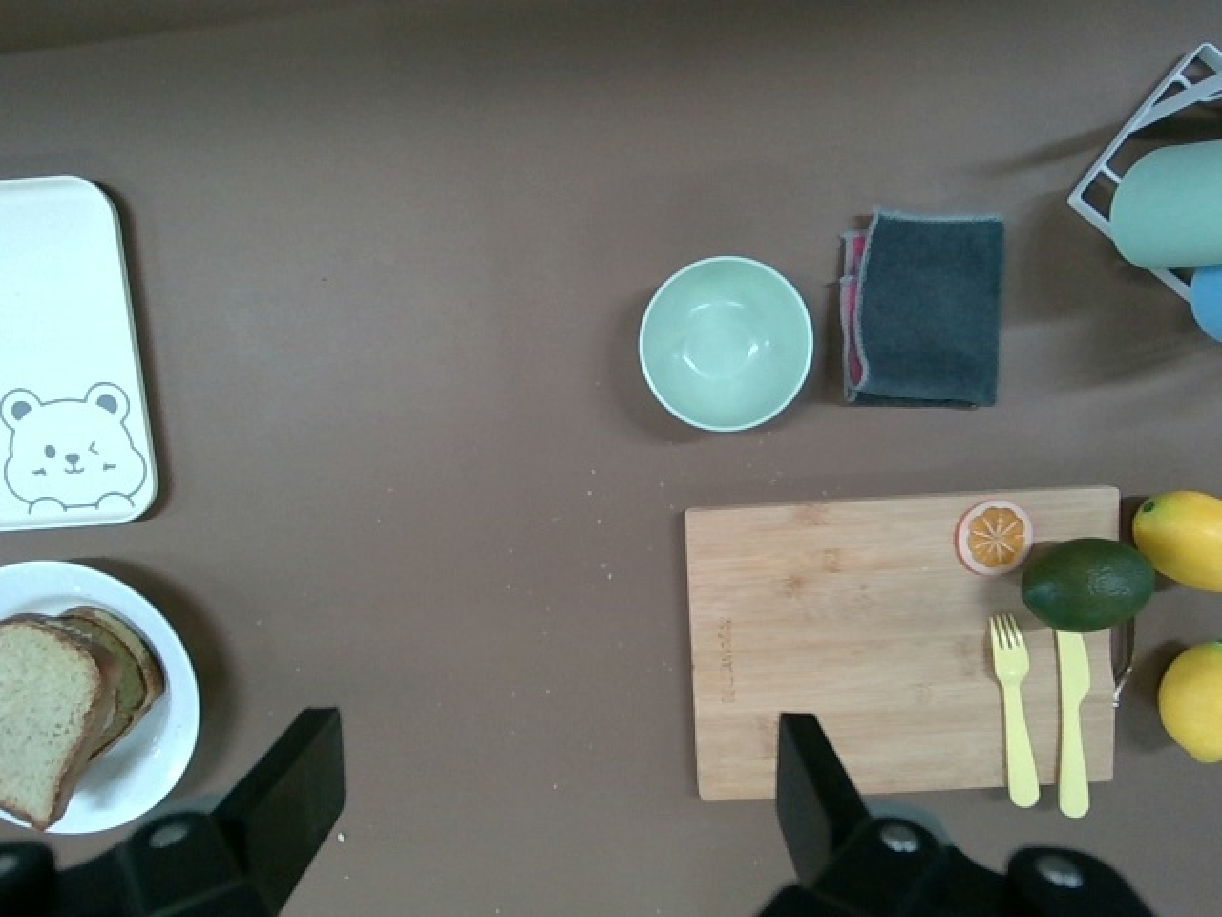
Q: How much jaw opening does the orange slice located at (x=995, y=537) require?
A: My estimate is 5.9 cm.
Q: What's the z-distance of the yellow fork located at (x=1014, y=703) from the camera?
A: 57.3 cm or so.
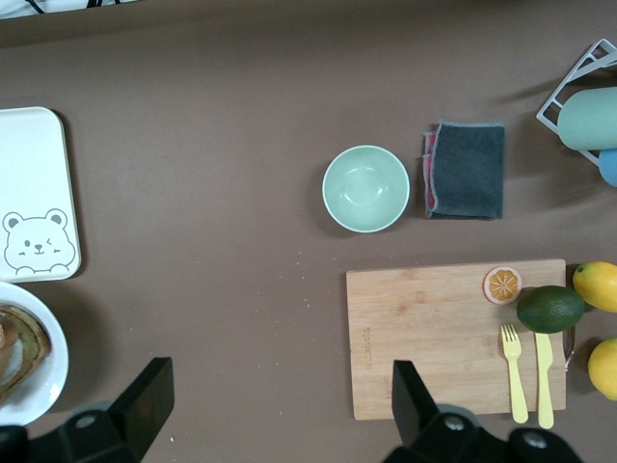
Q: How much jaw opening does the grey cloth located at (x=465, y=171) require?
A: My estimate is 11.9 cm.
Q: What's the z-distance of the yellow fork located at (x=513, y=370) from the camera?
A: 56.8 cm or so.
